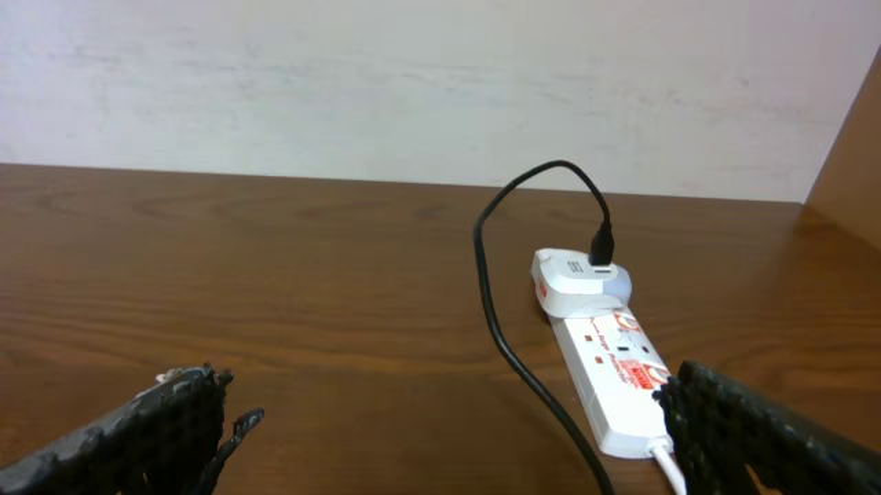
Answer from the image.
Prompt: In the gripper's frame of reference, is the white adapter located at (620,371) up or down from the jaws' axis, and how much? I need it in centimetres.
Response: down: 13.5

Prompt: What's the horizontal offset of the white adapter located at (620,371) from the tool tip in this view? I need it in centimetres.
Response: right: 12.6

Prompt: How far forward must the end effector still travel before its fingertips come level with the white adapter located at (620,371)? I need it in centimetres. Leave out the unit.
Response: 17.2

